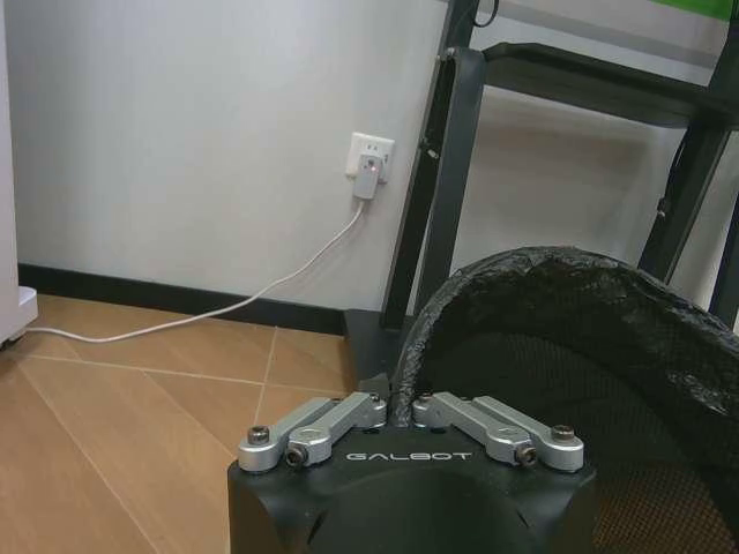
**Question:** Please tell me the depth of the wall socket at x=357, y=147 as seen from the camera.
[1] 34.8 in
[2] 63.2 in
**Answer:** [1]

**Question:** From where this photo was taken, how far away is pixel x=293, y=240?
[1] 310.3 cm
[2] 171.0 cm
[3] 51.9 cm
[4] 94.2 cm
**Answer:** [4]

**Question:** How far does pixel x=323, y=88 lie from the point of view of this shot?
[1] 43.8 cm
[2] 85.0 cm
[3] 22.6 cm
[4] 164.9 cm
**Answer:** [2]

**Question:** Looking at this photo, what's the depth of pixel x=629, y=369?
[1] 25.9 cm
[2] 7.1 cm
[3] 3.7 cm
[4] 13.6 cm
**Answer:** [1]

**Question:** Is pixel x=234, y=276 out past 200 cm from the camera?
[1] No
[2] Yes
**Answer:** [1]

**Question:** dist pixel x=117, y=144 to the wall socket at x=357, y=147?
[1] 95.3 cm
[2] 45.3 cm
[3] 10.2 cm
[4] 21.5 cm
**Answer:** [2]

